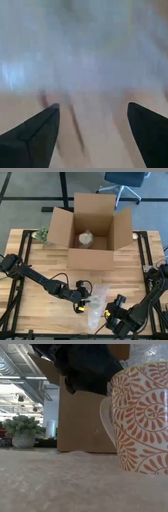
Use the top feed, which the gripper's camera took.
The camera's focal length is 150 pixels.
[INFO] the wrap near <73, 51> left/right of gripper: left
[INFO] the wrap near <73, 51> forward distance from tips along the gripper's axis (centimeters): 14
